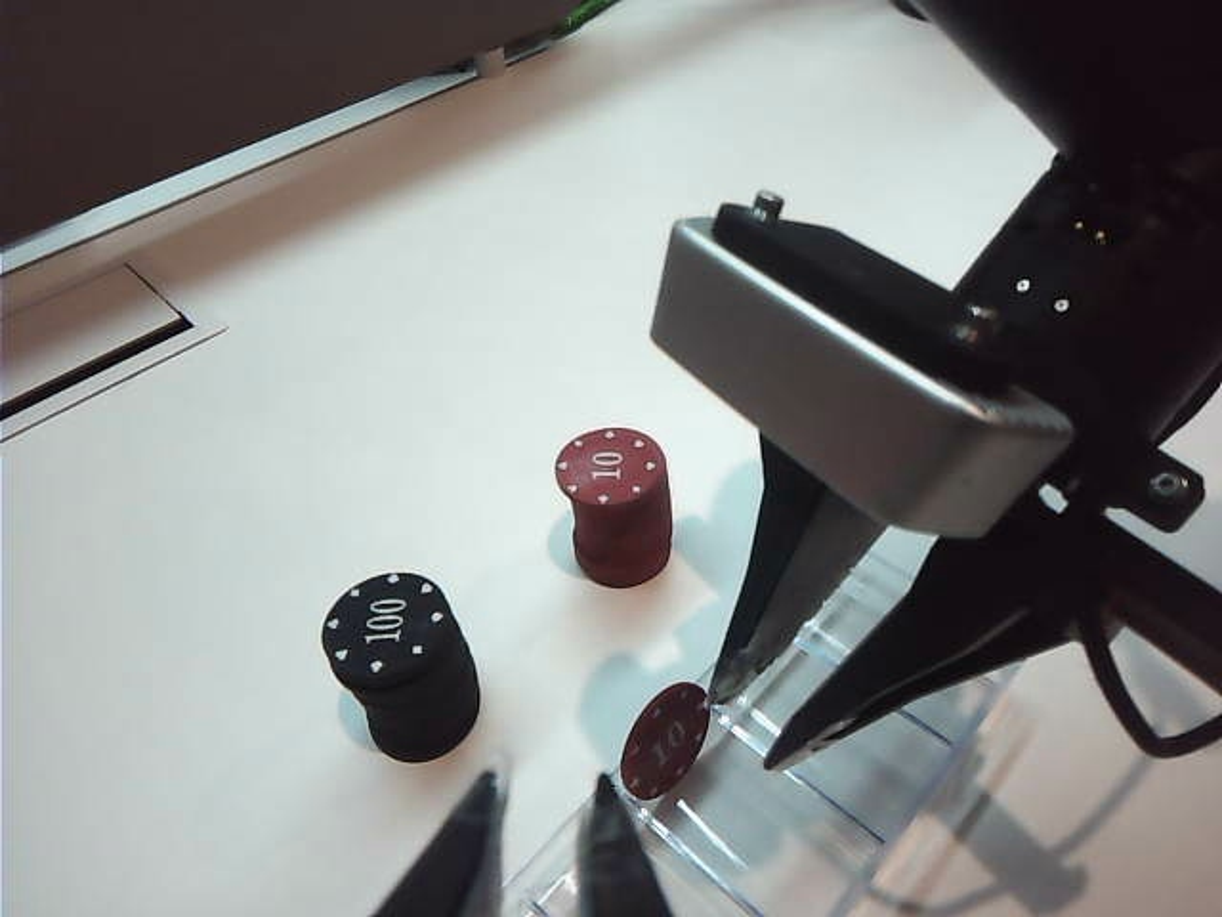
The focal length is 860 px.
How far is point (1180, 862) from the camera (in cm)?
25.8
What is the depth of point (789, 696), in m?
0.302
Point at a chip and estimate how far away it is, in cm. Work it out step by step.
Position in the image: (669, 736)
Opposite edges: (637, 796), (693, 684)
Size in pixels = √((693 − 637)² + (796 − 684)²) = 125 px
Physical size ≈ 3.8 cm
Depth = focal length × physical size ÷ size in pixels = 860 × 3.8 ÷ 125 = 26.1 cm
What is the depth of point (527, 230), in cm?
52.7
